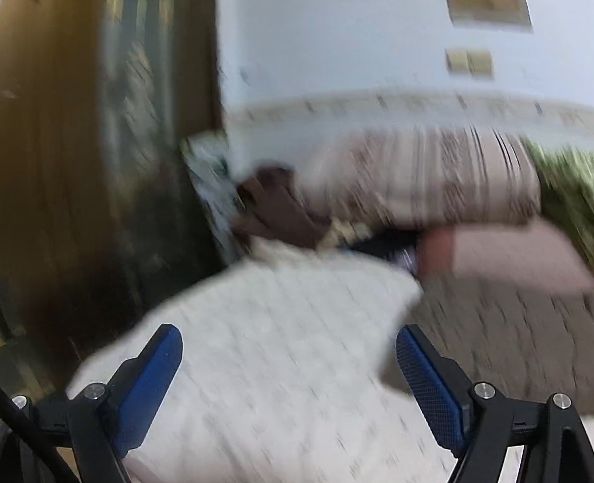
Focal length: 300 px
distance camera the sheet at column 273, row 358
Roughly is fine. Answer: 21 inches
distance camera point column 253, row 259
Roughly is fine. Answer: 37 inches
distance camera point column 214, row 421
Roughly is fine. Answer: 15 inches
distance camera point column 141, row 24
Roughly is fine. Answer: 31 inches
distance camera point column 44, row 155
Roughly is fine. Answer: 24 inches
